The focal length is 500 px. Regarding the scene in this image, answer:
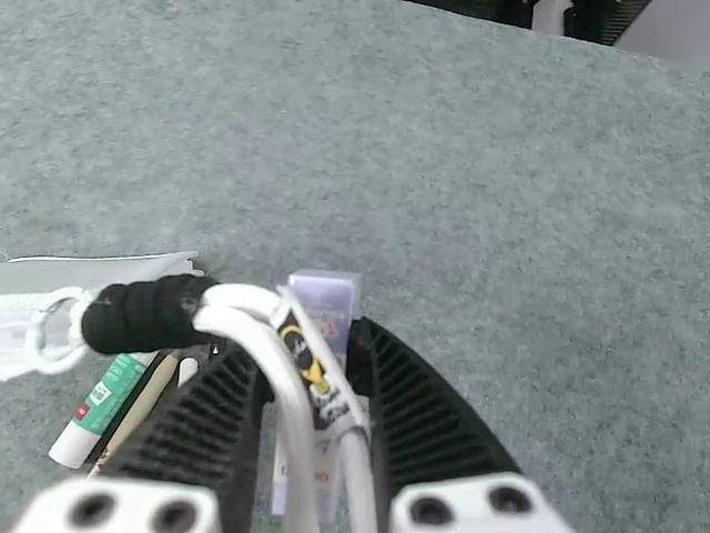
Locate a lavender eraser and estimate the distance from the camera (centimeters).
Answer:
[324, 303], 13.5 centimeters

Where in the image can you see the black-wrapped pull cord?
[144,313]

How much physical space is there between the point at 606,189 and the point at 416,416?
1.133ft

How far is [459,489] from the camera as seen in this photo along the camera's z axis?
0.253 ft

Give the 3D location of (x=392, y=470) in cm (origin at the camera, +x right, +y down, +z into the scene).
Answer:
(0.7, 3.5, 8.6)

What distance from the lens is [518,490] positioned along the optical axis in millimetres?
77

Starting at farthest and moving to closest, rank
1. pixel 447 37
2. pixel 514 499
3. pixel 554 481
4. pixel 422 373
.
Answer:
1. pixel 447 37
2. pixel 554 481
3. pixel 422 373
4. pixel 514 499

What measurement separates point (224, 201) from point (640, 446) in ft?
1.045

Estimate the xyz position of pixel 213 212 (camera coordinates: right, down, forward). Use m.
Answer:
(-0.095, -0.034, 0.353)

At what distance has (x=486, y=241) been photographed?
1.181ft

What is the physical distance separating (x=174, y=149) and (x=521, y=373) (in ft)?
0.942

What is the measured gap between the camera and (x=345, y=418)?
0.375 feet

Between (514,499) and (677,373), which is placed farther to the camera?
(677,373)

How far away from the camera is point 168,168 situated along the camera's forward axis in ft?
1.188

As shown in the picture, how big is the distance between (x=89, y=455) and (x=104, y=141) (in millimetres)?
212

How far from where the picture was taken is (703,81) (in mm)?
420

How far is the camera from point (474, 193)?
372 millimetres

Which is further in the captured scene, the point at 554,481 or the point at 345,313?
the point at 554,481

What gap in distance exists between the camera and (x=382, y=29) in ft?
1.358
